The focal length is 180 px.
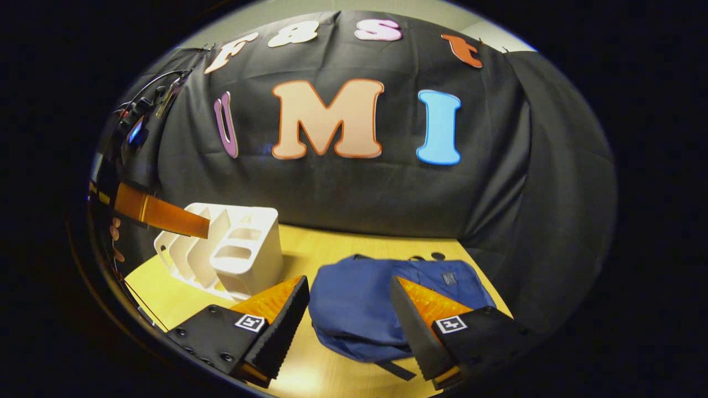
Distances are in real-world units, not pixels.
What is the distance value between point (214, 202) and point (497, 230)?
1.322m

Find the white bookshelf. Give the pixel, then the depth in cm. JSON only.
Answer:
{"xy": [232, 252], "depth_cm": 28.6}

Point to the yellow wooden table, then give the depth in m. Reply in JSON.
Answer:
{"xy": [310, 242], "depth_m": 0.590}

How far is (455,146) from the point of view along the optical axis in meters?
0.525

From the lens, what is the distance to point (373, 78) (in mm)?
458

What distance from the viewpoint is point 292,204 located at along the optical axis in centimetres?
64.0

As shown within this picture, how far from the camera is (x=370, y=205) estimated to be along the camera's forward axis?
0.622 m

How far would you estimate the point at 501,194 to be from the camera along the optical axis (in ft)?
1.840

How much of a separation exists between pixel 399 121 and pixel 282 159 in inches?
16.54

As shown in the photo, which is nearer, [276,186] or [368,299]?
[368,299]

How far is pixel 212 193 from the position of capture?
0.618 m

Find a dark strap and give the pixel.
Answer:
(395, 370)

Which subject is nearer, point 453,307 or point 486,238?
point 453,307

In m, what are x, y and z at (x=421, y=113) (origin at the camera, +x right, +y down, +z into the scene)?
(0.226, -0.349, 0.498)

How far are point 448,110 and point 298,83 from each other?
21.45 inches

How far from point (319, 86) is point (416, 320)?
0.680 metres

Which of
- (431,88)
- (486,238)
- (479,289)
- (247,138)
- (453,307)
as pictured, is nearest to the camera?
(453,307)

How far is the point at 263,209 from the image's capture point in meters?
0.414

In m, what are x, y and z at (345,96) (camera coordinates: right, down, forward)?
(-0.030, -0.397, 0.480)

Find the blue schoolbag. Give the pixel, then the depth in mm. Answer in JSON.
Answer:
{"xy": [365, 304], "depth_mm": 264}

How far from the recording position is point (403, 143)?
538 mm
